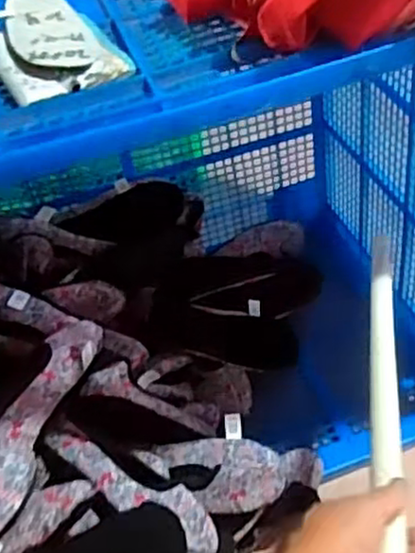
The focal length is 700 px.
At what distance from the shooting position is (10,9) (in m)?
0.717

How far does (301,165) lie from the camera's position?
4.293ft

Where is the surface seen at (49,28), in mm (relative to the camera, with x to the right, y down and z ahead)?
(-148, -235, 690)

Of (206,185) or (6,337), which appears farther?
(206,185)

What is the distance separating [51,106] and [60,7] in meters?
0.161

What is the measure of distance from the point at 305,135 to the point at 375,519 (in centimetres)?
94.8

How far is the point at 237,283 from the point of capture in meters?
1.184

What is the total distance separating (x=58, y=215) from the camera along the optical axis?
114.3 cm

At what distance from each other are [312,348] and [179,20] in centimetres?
58.9

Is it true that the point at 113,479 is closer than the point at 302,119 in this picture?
Yes

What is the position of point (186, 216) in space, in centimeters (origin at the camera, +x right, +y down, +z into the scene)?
(-3.4, -10.3, 121.4)

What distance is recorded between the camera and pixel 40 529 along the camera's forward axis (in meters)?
0.577

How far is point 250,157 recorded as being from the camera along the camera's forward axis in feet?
4.173

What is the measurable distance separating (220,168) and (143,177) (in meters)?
0.151

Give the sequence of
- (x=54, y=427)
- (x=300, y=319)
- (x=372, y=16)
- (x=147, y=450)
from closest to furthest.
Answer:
(x=372, y=16) → (x=54, y=427) → (x=147, y=450) → (x=300, y=319)

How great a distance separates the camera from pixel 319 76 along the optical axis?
1.905 feet

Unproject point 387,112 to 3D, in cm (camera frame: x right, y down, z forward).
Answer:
(26.3, -23.9, 100.8)

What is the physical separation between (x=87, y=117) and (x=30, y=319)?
41.0 cm

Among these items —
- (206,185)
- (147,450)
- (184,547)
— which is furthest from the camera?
(206,185)

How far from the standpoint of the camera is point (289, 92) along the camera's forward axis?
58.5cm

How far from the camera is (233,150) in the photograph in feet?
4.022

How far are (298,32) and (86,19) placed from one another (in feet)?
0.847

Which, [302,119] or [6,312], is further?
[302,119]
